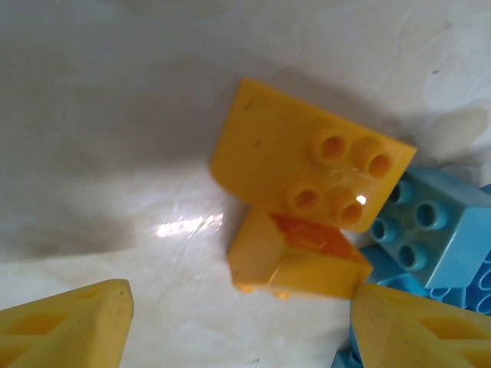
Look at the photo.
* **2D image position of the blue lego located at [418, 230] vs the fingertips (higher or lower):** higher
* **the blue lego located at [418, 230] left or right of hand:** right
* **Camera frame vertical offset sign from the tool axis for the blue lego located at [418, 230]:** up
